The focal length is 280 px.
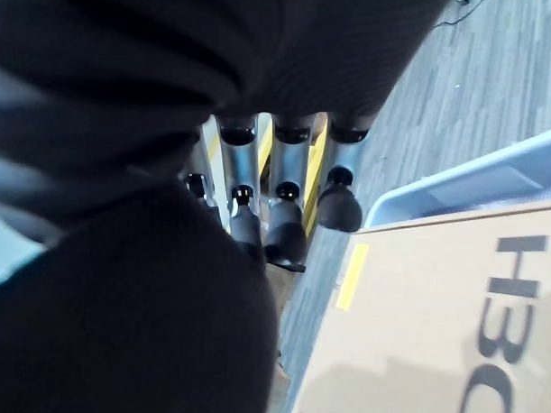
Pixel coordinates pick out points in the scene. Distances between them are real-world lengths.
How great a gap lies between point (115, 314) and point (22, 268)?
0.083 ft

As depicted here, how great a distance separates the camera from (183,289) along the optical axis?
0.232 ft

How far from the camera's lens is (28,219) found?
2.33 inches

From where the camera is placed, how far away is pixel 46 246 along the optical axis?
6.4cm

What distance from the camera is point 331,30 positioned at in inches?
2.77

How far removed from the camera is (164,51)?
0.051m

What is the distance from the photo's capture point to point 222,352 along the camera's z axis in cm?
7.5

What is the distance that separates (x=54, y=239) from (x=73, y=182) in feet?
0.055

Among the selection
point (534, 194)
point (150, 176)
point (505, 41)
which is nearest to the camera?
point (150, 176)

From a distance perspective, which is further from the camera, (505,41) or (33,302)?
(505,41)

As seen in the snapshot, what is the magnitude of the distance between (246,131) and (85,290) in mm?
82

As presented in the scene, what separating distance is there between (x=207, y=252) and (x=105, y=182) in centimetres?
3.0

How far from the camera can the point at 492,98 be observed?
42.10 inches

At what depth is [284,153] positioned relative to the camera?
0.128m

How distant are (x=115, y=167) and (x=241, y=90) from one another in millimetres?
38

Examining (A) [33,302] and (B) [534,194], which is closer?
(A) [33,302]

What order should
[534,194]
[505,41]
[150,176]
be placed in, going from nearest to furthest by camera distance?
[150,176], [534,194], [505,41]

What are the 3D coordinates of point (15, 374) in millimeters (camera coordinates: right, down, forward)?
(-66, 43, 66)

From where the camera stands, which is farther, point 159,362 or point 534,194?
point 534,194

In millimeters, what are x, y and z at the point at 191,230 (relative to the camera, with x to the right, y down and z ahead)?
(-22, 6, 74)

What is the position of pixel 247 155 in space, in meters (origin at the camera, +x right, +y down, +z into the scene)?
(-0.012, -0.022, 0.123)

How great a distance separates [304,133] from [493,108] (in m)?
1.230

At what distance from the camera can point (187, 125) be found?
0.065 m
